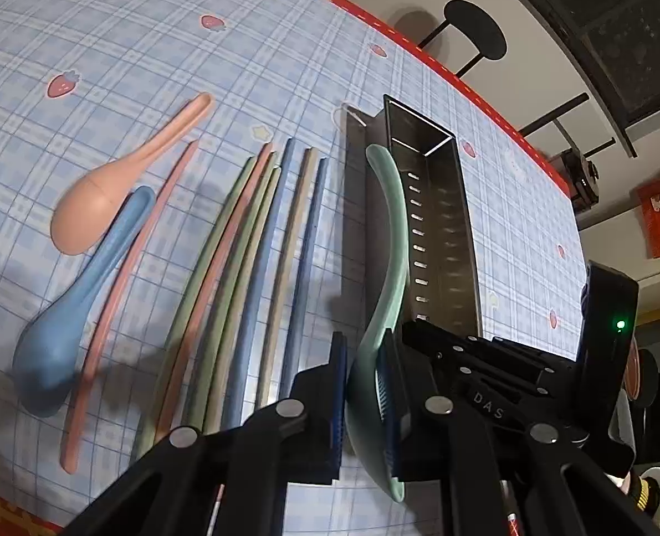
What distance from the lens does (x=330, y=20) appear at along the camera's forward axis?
1.157 ft

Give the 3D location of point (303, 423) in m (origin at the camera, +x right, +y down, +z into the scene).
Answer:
(-0.007, 0.038, 0.077)

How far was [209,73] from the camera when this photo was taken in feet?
0.79

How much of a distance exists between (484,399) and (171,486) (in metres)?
0.15

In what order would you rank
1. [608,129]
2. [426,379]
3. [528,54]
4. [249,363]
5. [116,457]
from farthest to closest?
[608,129] > [528,54] > [249,363] > [116,457] > [426,379]

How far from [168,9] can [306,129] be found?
19.7 centimetres

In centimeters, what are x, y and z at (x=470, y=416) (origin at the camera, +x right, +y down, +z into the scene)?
(3.2, 3.5, 7.0)

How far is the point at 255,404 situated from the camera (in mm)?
190

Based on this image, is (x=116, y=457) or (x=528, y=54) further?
(x=528, y=54)

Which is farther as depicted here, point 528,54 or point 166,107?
point 528,54

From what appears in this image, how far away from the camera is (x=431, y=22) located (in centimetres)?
96.0

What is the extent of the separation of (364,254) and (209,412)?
163 millimetres

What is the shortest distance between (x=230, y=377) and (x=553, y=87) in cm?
153.7

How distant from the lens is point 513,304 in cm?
36.2

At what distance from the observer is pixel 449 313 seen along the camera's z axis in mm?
280

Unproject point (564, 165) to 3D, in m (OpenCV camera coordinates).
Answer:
(0.940, -0.415, 1.098)

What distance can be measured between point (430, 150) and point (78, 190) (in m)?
0.33

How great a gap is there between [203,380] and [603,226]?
6.970 ft

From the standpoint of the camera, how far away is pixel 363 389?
0.11 m

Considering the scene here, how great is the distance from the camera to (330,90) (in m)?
0.31

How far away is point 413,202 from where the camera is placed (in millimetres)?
317

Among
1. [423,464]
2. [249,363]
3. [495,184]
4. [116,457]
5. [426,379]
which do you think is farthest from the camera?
[495,184]

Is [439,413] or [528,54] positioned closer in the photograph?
[439,413]
